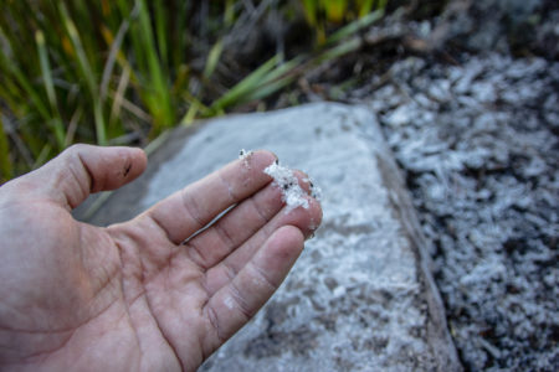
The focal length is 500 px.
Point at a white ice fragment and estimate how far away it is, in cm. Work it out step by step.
Pixel: (287, 186)
Edge pixels: (272, 164), (306, 208)
Apparent size = sqrt((306 - 272)^2 + (208 - 164)^2) = 56 px
Actual size: about 3.5 cm
Depth = focal length * actual size / apparent size = 500 * 3.5 / 56 = 31.2 cm
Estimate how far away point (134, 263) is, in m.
0.314
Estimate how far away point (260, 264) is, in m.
0.283
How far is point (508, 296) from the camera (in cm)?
35.7
